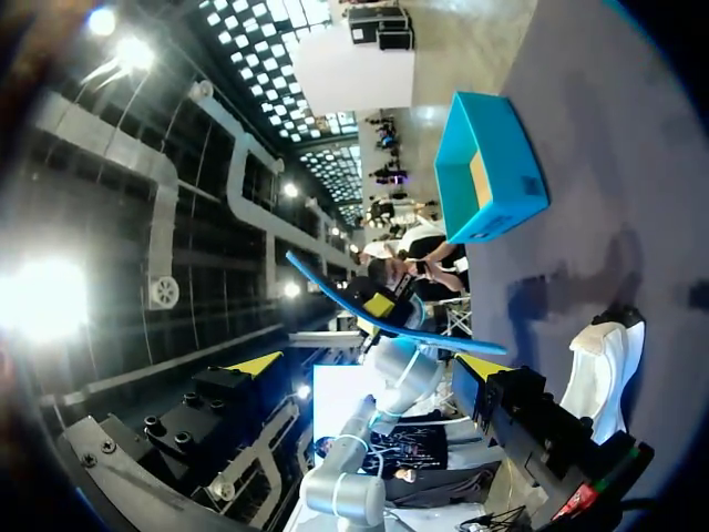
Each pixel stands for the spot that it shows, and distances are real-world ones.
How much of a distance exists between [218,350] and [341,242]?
5424 mm

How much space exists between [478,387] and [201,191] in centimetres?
586.8

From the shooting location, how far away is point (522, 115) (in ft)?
1.152

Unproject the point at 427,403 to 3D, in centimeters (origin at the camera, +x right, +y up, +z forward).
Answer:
(105.3, -243.4, 374.6)

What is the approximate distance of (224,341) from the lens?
4.782m

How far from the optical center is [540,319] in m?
0.419

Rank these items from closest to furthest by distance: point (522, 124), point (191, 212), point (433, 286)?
point (522, 124), point (433, 286), point (191, 212)

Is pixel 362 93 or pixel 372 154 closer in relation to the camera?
pixel 362 93

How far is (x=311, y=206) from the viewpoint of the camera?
8.056 m

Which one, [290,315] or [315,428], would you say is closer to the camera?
[315,428]

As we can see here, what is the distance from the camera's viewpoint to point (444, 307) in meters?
2.837

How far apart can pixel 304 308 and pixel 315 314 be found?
440 millimetres

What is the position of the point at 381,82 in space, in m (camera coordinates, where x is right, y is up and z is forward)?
(0.270, 4.494, 4.168)

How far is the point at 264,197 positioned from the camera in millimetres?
6428

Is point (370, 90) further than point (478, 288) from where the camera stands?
Yes

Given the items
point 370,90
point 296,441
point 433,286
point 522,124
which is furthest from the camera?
point 296,441

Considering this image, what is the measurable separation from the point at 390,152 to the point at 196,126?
18.699 ft

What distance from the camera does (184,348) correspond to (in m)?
3.586

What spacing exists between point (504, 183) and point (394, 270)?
1214 millimetres

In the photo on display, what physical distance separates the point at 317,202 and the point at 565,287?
862.2 centimetres

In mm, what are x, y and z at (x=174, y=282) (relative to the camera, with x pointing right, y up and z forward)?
(-3940, -191, 3473)

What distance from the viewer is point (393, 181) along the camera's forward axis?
680.3 centimetres

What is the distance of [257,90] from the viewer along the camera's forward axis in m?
4.459
